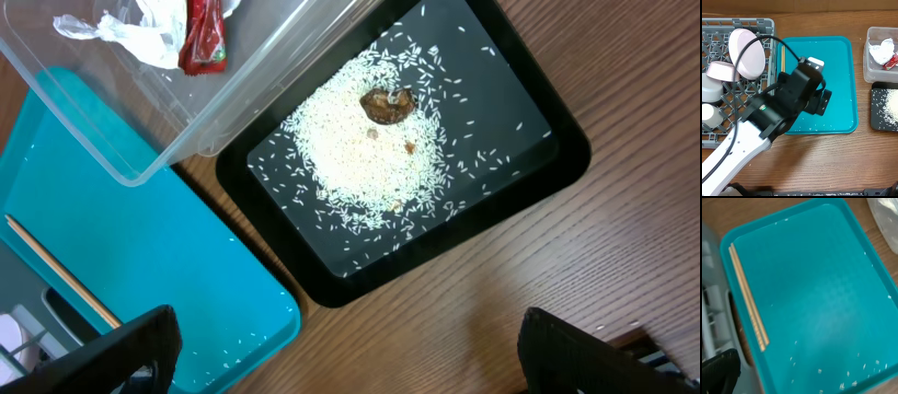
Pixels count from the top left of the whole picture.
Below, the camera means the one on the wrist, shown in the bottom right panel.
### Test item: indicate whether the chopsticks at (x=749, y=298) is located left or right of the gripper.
left

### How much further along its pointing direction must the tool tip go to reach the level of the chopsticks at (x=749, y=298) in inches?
9.7

